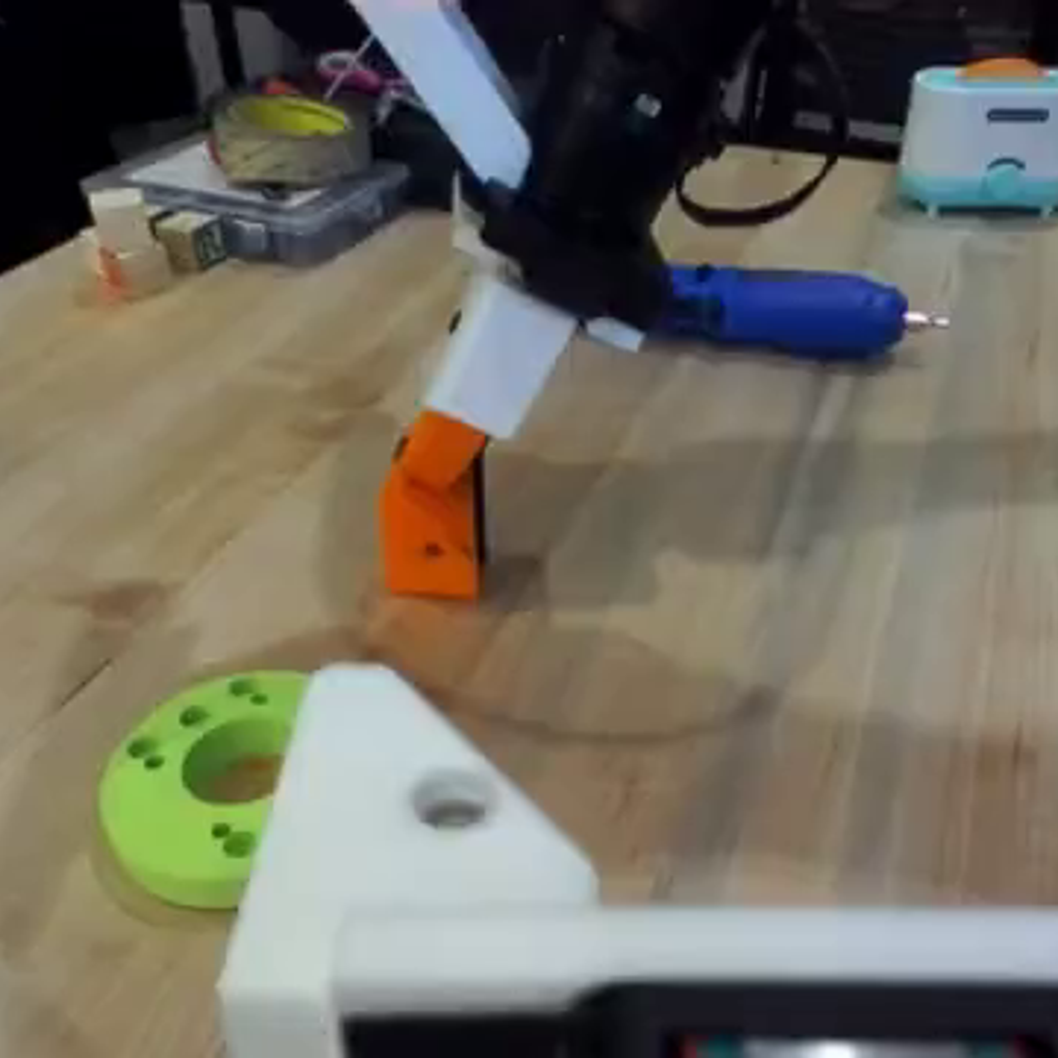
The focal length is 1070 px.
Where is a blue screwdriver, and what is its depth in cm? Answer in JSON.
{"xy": [833, 318], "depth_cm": 59.3}
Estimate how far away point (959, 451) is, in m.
0.541
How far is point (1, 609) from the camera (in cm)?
44.0
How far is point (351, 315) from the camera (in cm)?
66.2
